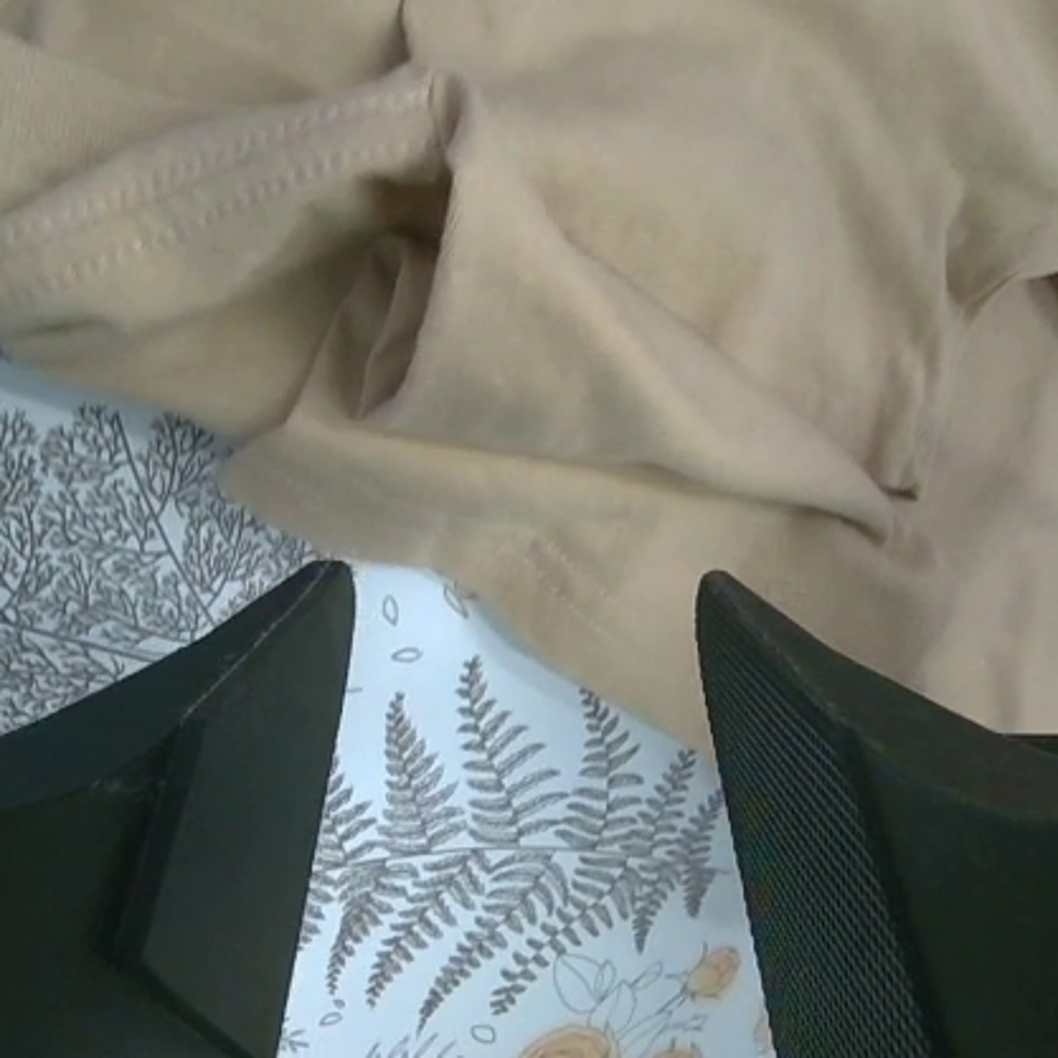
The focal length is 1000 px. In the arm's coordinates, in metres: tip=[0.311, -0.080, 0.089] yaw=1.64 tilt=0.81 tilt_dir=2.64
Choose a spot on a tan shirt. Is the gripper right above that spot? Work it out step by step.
Tan shirt: pixel (622, 224)
Spot straight below the gripper: (385, 506)
Gap right in the picture ≈ 0.053 m
Gap up in the picture ≈ 0.054 m
Picture right, in the arm's axes = (cos(yaw), sin(yaw)) = (cos(1.64), sin(1.64)) = (-0.069, 0.998)
Picture up, in the arm's axes = (-sin(yaw), cos(yaw)) = (-0.998, -0.069)
Move = gap right * picture right + gap up * picture up = 0.053 * (-0.069, 0.998) + 0.054 * (-0.998, -0.069) = (-0.058, 0.049) m
New position = tip + move = (0.311, -0.080) + (-0.058, 0.049) = (0.253, -0.031) m
Length of the move = sqrt((-0.058)^2 + 0.049^2) = 0.076 m
Lined up (within 0.02 m)? 0.076 >= 0.02, so no
